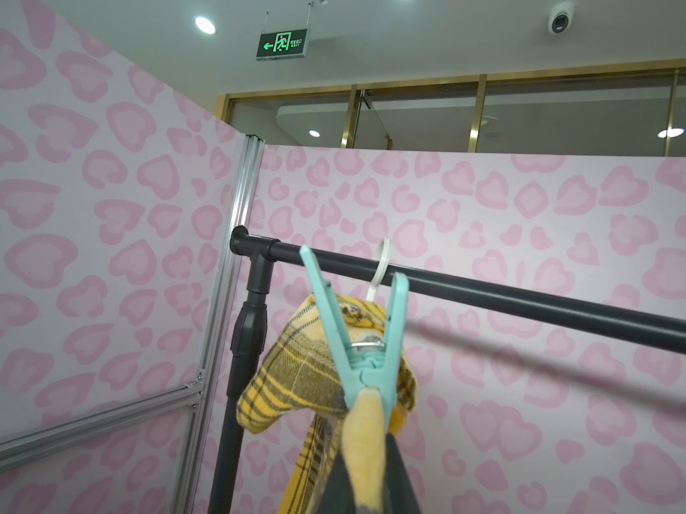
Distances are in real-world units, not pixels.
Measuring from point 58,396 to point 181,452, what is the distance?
0.290 meters

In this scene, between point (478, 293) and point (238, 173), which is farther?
point (238, 173)

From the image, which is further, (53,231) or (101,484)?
(101,484)

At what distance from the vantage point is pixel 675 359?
36.5cm

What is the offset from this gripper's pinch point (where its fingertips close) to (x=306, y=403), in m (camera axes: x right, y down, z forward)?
(-0.025, 0.013, 0.042)

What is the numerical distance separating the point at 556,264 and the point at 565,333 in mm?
103

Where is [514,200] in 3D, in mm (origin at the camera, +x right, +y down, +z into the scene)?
(298, -91, 477)

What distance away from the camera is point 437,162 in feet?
1.770

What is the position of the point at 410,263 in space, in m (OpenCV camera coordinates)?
(0.131, 0.012, 0.542)

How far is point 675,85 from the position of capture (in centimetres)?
139.0

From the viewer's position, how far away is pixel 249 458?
630 mm

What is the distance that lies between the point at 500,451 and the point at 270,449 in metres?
0.445

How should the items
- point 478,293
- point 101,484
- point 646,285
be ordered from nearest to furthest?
point 478,293 < point 646,285 < point 101,484

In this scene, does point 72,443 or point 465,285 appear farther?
point 72,443

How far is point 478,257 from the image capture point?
0.493m

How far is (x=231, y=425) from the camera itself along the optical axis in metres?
0.303

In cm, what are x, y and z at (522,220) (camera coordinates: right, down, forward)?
(30.7, -5.8, 46.9)

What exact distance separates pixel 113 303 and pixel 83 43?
0.366m

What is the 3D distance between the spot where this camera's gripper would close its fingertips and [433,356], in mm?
454

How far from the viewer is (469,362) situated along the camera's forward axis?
0.479m

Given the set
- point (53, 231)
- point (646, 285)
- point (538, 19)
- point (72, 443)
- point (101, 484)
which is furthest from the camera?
point (538, 19)

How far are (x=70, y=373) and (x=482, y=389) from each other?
0.656 m

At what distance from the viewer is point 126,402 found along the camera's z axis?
0.553 meters

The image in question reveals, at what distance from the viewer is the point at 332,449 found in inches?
4.88

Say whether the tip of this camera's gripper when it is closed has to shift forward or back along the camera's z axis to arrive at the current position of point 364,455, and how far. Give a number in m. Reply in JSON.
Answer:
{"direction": "back", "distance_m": 0.023}

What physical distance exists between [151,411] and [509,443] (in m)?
0.640

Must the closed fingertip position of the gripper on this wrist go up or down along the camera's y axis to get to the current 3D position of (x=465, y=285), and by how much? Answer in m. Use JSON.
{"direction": "up", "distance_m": 0.031}
